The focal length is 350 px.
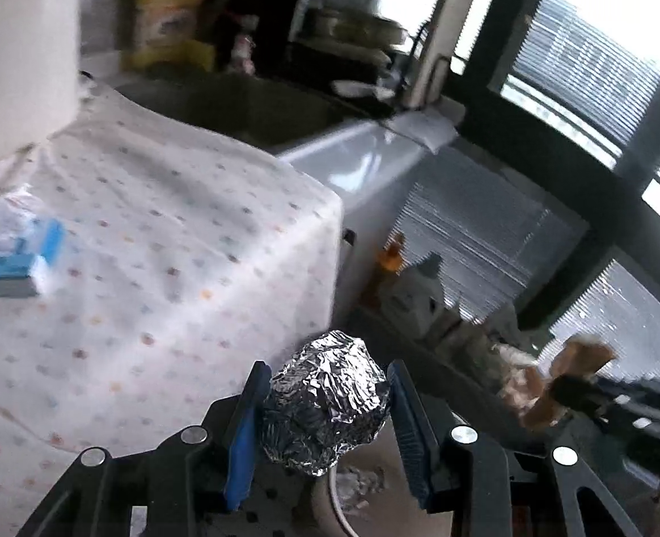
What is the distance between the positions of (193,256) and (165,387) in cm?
9.7

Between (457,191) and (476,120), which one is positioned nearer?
(476,120)

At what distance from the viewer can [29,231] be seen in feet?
0.613

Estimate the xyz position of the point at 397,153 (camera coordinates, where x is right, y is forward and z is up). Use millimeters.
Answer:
(99, 486, 169)

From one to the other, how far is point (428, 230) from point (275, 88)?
1.746ft

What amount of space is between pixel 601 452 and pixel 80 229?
1.345 m

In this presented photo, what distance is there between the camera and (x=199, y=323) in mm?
220

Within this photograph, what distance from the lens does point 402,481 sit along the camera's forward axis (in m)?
0.555

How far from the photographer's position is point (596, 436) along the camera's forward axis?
31.34 inches

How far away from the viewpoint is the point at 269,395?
0.097m

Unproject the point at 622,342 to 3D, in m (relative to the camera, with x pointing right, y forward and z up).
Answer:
(0.821, 0.706, -0.196)

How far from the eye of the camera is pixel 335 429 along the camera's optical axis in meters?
0.091

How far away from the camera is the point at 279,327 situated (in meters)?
0.360

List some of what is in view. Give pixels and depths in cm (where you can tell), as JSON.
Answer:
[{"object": "blue box", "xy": [4, 265]}, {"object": "foil ball", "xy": [327, 402], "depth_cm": 9.0}, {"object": "bench", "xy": [128, 260], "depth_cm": 22.5}, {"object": "white appliance", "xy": [9, 50]}]

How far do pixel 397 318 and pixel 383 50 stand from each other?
0.685 meters

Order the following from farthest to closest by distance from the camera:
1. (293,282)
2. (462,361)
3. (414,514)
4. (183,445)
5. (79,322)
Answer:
(462,361) > (414,514) > (293,282) > (79,322) > (183,445)

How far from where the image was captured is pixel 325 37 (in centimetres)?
55.6

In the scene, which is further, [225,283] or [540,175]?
[540,175]
